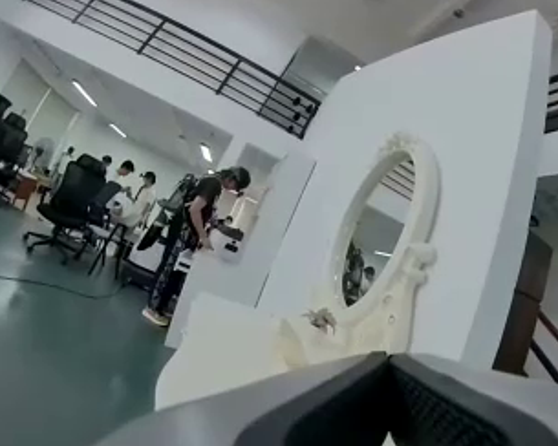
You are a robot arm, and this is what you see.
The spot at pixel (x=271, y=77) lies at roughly 448 cm from the camera.
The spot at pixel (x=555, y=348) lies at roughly 166 cm from the camera.
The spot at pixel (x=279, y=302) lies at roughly 175 cm from the camera.
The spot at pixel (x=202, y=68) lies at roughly 438 cm from the camera.
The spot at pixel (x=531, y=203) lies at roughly 43 cm from the camera.
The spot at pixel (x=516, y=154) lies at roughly 43 cm from the camera.
